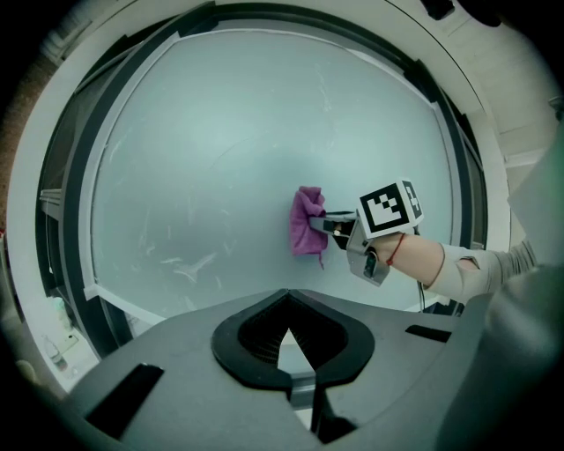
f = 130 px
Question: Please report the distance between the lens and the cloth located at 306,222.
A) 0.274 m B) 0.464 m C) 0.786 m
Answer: A

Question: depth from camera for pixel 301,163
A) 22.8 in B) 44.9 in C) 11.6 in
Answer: C

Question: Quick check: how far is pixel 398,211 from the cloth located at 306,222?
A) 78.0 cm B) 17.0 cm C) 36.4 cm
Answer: B

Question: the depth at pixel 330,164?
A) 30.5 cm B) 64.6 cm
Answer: A

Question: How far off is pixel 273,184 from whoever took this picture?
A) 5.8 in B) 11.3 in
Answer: B

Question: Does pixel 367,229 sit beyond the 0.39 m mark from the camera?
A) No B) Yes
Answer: A

